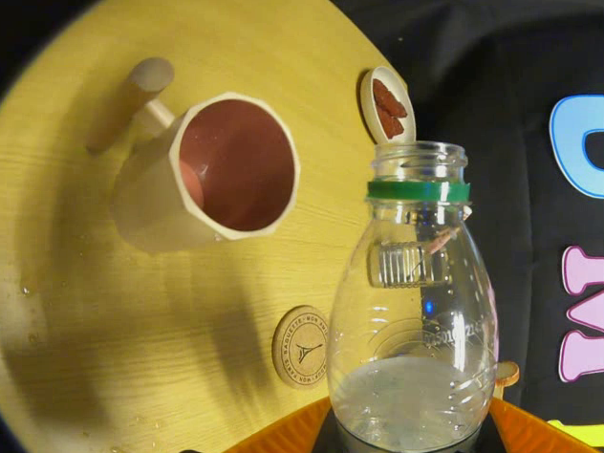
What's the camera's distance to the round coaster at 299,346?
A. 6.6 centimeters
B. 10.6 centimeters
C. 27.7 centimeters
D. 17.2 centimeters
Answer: C.
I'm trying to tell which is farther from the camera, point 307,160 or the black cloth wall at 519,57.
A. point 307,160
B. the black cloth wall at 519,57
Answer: B.
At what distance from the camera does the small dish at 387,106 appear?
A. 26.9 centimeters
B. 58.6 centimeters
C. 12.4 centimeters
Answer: B.
